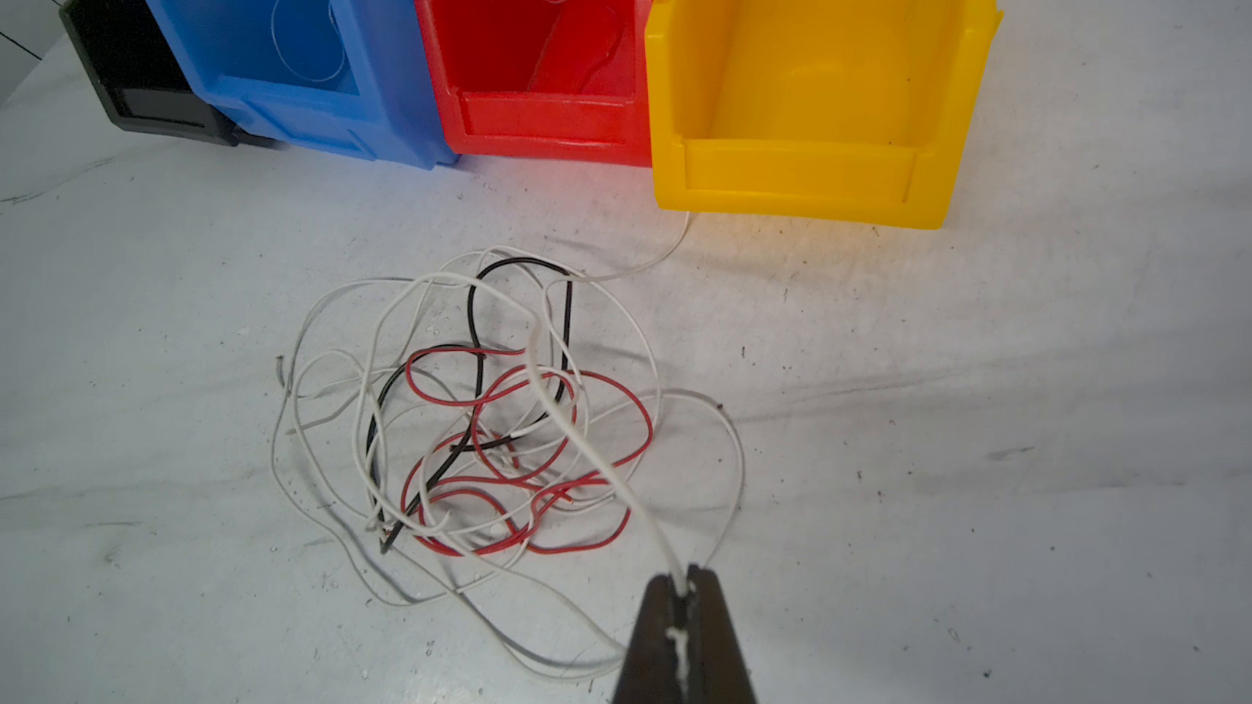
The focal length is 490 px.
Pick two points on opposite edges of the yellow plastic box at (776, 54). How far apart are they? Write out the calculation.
Actual span: about 12.1 cm
Edge pixels: (646, 54), (986, 54)
Apparent span = 986 - 646 = 340 px
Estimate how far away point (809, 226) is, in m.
0.235
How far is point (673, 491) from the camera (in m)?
0.203
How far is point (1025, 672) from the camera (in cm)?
16.0
